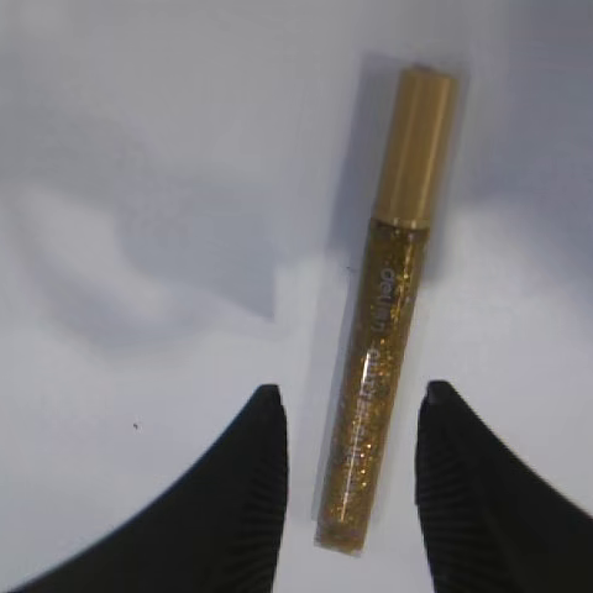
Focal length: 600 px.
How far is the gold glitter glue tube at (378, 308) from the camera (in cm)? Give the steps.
Real span ≈ 1.4 cm
Edge pixels: (356, 304), (412, 316)
Span in pixels = √((412 - 356)² + (316 - 304)²) = 57 px
Depth = focal length · real span / span in pixels = 600 · 1.4 / 57 = 14.7 cm
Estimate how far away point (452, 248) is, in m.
0.147
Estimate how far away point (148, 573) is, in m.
0.062
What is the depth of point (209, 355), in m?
0.162
